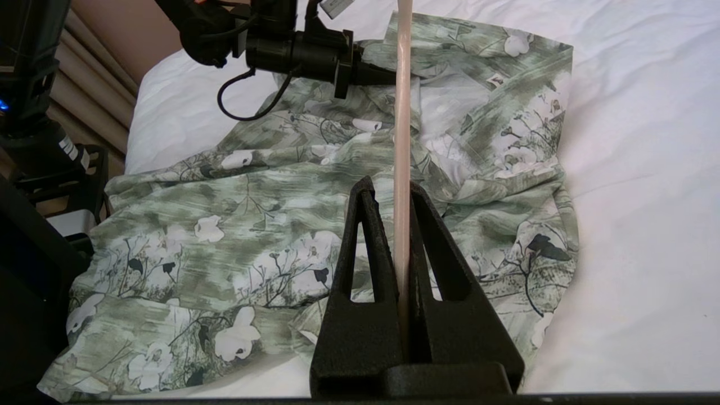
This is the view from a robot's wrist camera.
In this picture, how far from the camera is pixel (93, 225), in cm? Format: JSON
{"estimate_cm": 55.0}

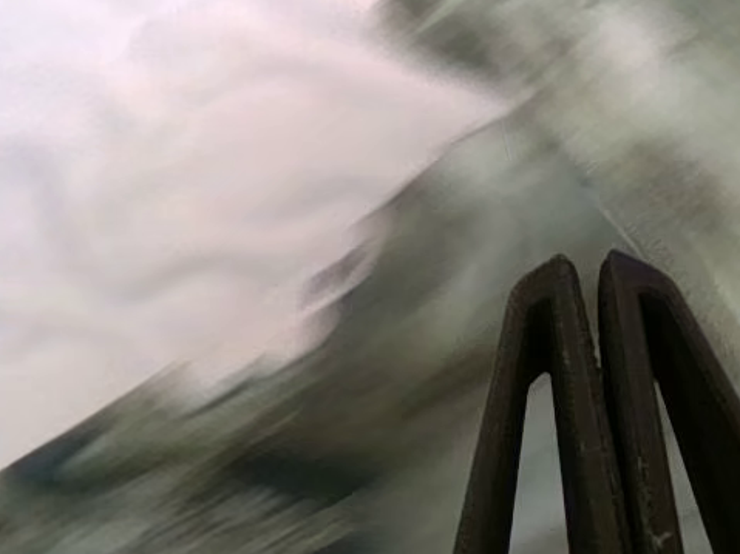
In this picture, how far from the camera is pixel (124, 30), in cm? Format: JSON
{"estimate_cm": 46.5}

